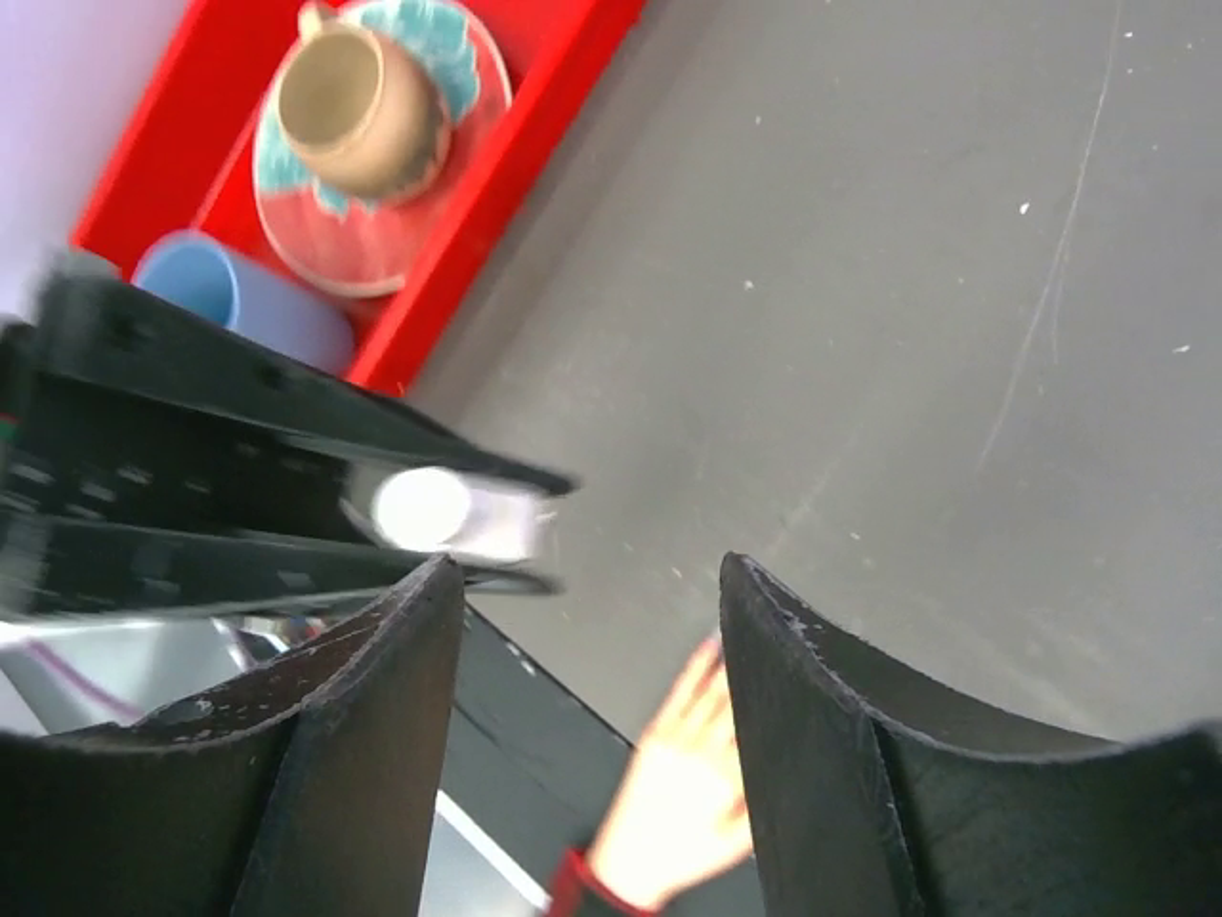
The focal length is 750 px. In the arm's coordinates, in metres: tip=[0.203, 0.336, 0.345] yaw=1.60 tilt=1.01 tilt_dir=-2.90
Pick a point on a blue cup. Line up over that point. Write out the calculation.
Blue cup: pixel (188, 268)
Spot straight below the gripper: (770, 552)
Error right in the picture ≈ -0.349 m
Error up in the picture ≈ 0.176 m
Picture right, in the arm's axes = (cos(yaw), sin(yaw)) = (cos(1.60), sin(1.60)) = (-0.029, 1.000)
Picture up, in the arm's axes = (-sin(yaw), cos(yaw)) = (-1.000, -0.029)
Move = error right × picture right + error up × picture up = -0.349 × (-0.029, 1.000) + 0.176 × (-1.000, -0.029) = (-0.166, -0.354) m
New position = tip + move = (0.203, 0.336) + (-0.166, -0.354) = (0.037, -0.018) m
Length of the move = √((-0.166)² + (-0.354)²) = 0.391 m
Lined up to begin with (within 0.02 m)? 0.391 ≥ 0.02, so no
